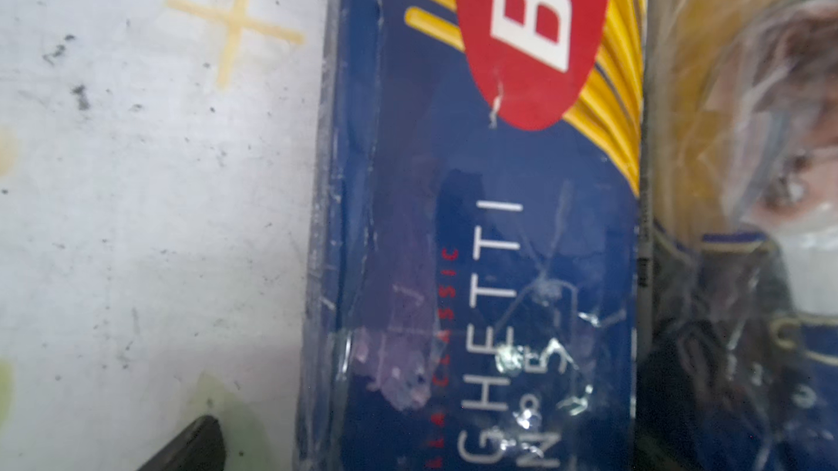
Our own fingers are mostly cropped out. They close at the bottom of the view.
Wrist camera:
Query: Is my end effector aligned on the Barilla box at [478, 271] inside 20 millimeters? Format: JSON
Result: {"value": false}
